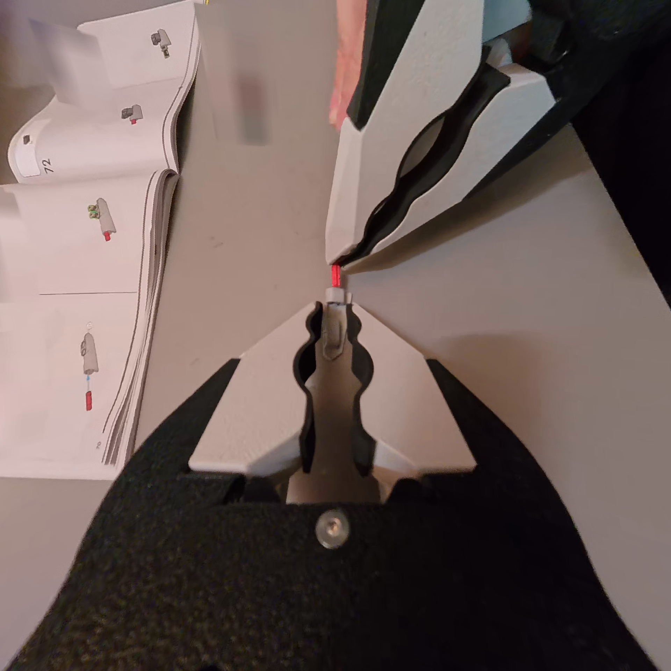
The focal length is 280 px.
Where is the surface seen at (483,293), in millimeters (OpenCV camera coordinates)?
(78, -22, 148)

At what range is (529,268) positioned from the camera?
14.8 cm

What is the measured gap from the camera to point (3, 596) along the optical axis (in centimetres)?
14.2

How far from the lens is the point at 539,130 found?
0.352 feet

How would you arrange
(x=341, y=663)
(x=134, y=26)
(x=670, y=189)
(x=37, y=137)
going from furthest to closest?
(x=134, y=26)
(x=37, y=137)
(x=670, y=189)
(x=341, y=663)

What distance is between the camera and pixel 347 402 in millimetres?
144

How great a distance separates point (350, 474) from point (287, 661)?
4.01 inches

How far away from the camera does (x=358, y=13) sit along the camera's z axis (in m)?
0.096

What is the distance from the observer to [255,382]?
3.43 inches

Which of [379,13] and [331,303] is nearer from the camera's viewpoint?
[379,13]

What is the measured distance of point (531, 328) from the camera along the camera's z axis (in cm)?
14.0

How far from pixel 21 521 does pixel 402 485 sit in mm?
214

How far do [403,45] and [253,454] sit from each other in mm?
115

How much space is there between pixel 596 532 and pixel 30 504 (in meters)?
0.275

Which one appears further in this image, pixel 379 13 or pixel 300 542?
pixel 379 13

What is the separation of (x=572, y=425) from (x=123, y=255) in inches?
10.24

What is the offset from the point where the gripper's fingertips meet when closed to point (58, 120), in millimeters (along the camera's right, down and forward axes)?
(-210, -148, 61)

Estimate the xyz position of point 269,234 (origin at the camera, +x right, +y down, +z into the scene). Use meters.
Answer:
(-0.041, -0.063, 0.177)

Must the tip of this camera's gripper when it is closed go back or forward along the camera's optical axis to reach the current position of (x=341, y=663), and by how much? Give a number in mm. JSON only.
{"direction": "back", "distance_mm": 116}

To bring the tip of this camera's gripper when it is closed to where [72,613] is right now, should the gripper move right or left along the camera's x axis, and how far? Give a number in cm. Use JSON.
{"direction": "left", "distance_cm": 4.0}

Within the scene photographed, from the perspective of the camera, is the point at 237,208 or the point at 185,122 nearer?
the point at 237,208

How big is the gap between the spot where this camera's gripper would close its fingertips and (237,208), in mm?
101

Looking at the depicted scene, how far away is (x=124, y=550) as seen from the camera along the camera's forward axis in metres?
0.050

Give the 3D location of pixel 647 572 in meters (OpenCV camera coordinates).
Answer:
(0.122, 0.093, 0.110)

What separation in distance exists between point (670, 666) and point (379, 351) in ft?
0.515

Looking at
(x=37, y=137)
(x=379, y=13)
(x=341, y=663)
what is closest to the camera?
(x=341, y=663)

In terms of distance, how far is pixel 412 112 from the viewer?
0.298ft
